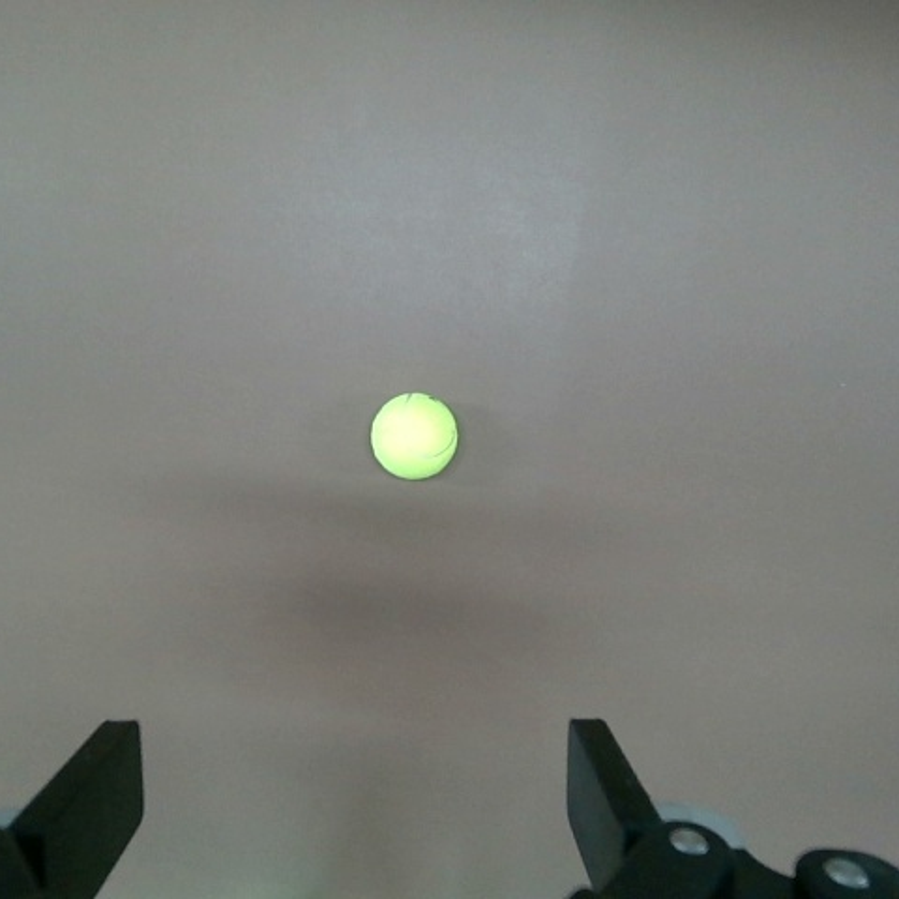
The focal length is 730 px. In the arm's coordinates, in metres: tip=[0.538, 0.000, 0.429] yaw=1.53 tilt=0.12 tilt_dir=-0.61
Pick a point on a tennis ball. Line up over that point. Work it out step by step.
Tennis ball: at (416, 439)
Going straight down, the gripper lands at: (423, 441)
Offset right in the image ≈ -0.005 m
Offset up in the image ≈ 0.003 m
Image right, in the arm's axes = (cos(yaw), sin(yaw)) = (cos(1.53), sin(1.53)) = (0.041, 0.999)
Image up, in the arm's axes = (-sin(yaw), cos(yaw)) = (-0.999, 0.041)
Move = offset right * image right + offset up * image up = -0.005 * (0.041, 0.999) + 0.003 * (-0.999, 0.041) = (-0.003, -0.005) m
New position = tip + move = (0.538, 0.000) + (-0.003, -0.005) = (0.535, -0.005) m
Distance to move = sqrt((-0.003)^2 + (-0.005)^2) = 0.006 m
Lined up before the move (within 0.02 m)? 0.006 < 0.02, so yes
